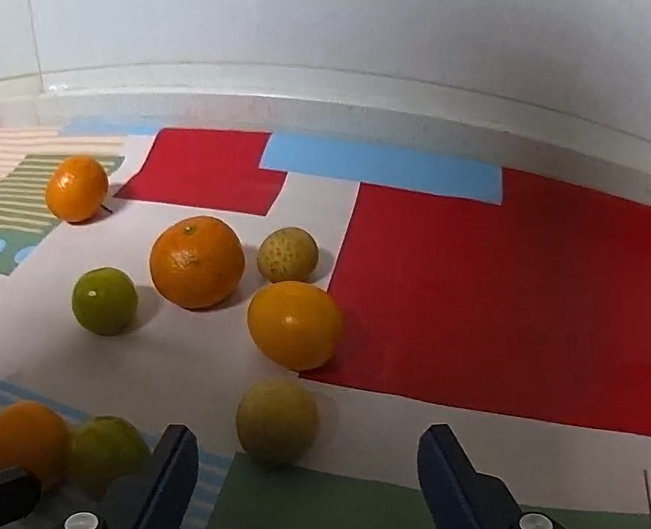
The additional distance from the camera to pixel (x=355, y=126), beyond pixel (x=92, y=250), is 0.076 m.
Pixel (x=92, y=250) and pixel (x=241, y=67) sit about 0.173 m from each other.
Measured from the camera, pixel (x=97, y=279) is 0.177 m away.
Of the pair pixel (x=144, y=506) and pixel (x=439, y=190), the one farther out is pixel (x=439, y=190).
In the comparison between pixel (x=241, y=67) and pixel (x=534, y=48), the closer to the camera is pixel (x=534, y=48).
